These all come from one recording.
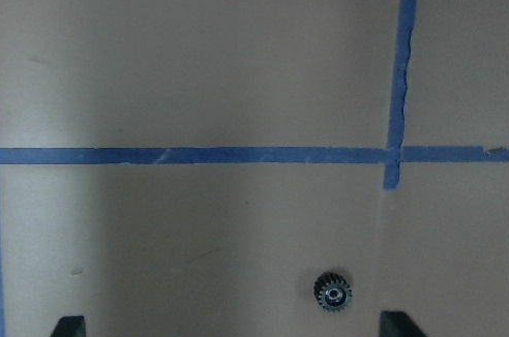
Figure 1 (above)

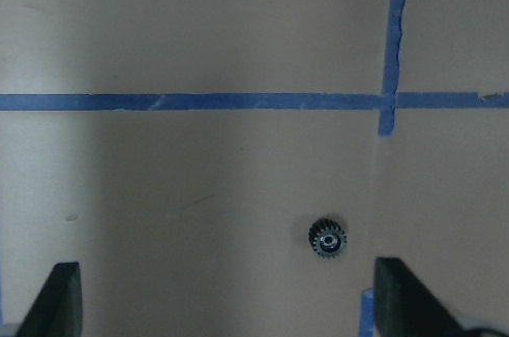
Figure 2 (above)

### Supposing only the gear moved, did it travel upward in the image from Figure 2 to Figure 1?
no

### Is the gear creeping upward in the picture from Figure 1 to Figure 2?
yes

